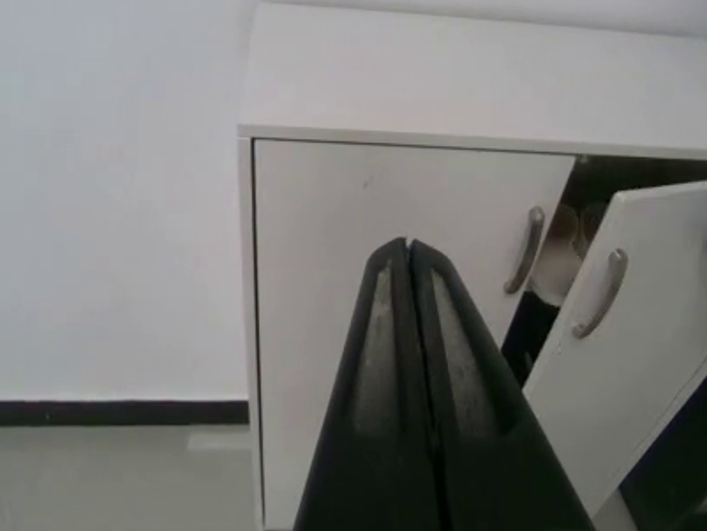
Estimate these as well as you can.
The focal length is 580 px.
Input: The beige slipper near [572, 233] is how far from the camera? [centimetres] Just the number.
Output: 57.8
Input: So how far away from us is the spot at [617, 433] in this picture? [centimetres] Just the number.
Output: 60.1
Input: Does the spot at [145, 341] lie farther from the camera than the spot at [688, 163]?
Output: yes
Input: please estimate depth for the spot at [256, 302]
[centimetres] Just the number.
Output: 42.3
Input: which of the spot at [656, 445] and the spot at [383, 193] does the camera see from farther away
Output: spot at [656, 445]
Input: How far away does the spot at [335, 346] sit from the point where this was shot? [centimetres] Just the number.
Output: 46.8
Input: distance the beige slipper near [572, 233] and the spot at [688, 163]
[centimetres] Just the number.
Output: 16.9
